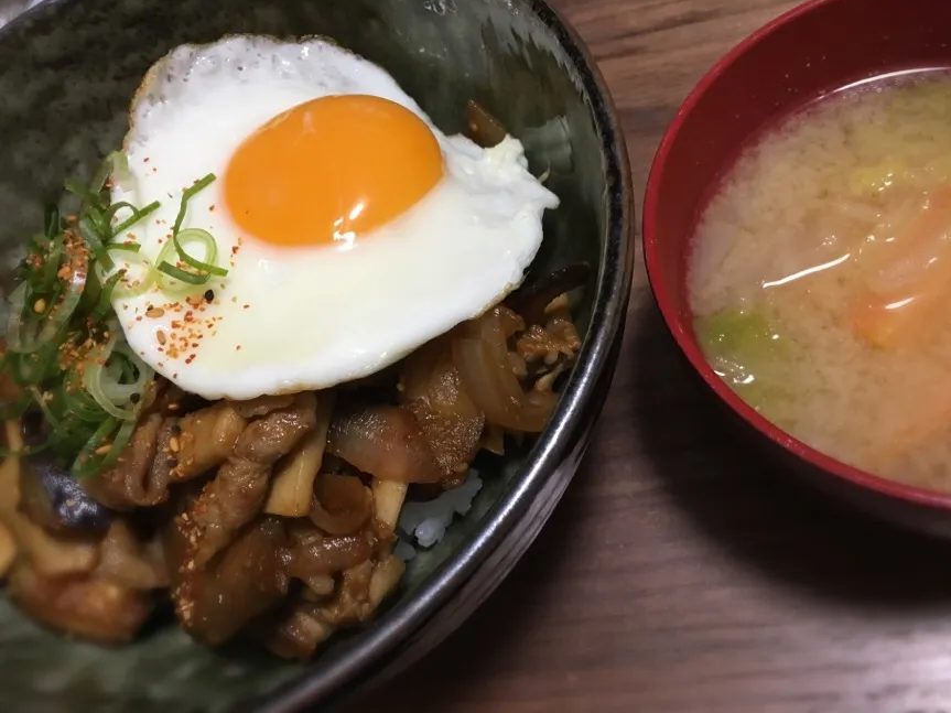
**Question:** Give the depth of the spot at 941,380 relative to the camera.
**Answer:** 29.8 centimeters

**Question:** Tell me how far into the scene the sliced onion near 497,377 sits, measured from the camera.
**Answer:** 29.8 centimeters

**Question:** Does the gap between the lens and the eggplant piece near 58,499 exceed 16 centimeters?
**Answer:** yes

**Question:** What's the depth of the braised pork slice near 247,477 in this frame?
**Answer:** 28.6 centimeters

